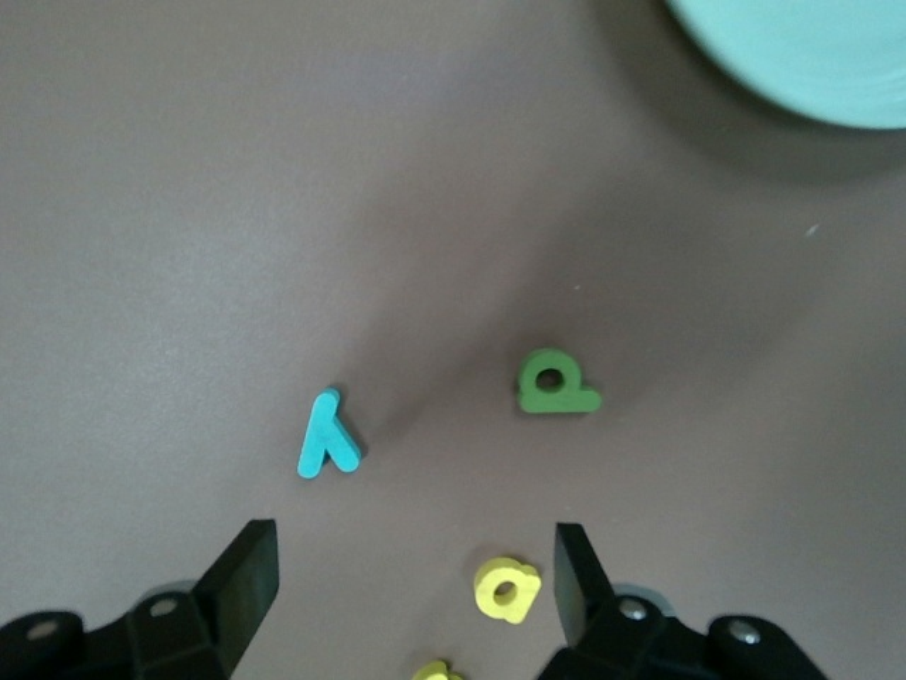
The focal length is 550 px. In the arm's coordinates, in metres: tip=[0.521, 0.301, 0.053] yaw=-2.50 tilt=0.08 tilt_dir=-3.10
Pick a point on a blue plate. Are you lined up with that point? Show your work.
Blue plate: at (823, 57)
Where the gripper would land: (418, 466)
Gap right in the image ~ 0.151 m
Gap up in the image ~ 0.155 m
Image right, in the arm's axes = (cos(yaw), sin(yaw)) = (cos(-2.50), sin(-2.50)) = (-0.801, -0.598)
Image up, in the arm's axes = (-sin(yaw), cos(yaw)) = (0.598, -0.801)
Move = gap right * image right + gap up * image up = 0.151 * (-0.801, -0.598) + 0.155 * (0.598, -0.801) = (-0.028, -0.214) m
Target = tip + move = (0.521, 0.301) + (-0.028, -0.214) = (0.493, 0.087) m
Distance to move = sqrt((-0.028)**2 + (-0.214)**2) = 0.216 m
Lined up (within 0.02 m)? 0.216 >= 0.02, so no
